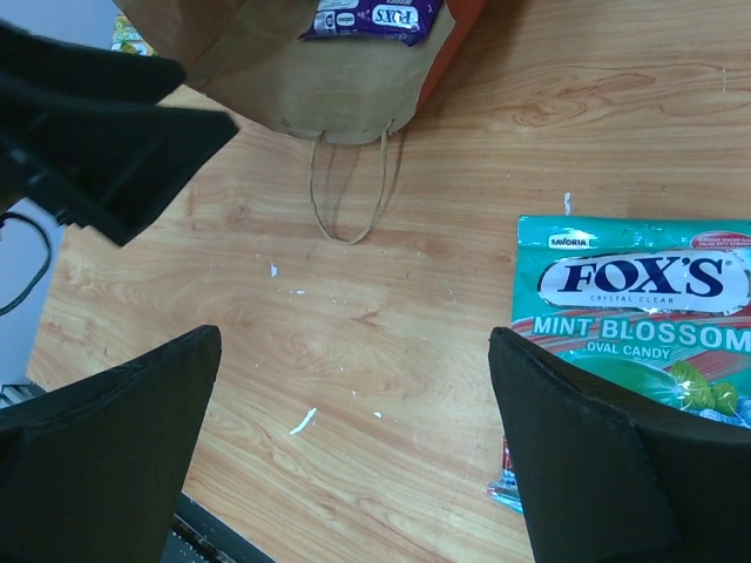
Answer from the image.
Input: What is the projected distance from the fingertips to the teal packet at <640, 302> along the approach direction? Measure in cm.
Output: Approximately 5.7 centimetres.
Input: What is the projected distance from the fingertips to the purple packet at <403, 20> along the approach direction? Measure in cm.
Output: Approximately 30.2 centimetres.
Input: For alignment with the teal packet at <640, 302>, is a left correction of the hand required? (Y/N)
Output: N.
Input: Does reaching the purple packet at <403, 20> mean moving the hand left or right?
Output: Right.
